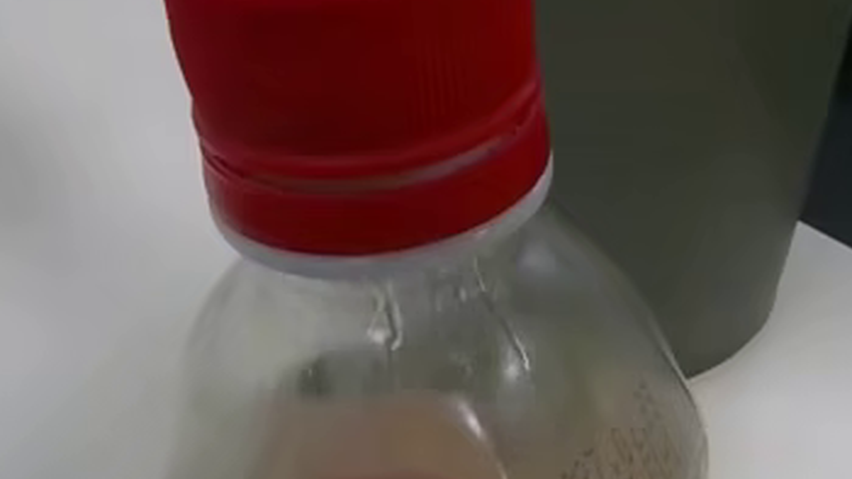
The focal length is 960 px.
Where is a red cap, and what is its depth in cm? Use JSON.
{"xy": [346, 66], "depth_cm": 7.1}
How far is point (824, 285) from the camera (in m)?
0.379
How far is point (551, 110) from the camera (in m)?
0.258
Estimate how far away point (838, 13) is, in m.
0.272
